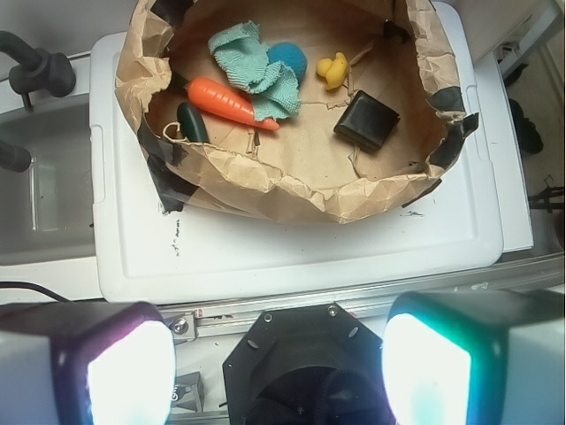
1. Depth to the black box seen at (x=367, y=121), please. (in meters) No need to be exact.
0.28 m.
2. How wide is the black box seen at (x=367, y=121) where the fingers would close on it (meters)? No need to be exact.
0.05 m.
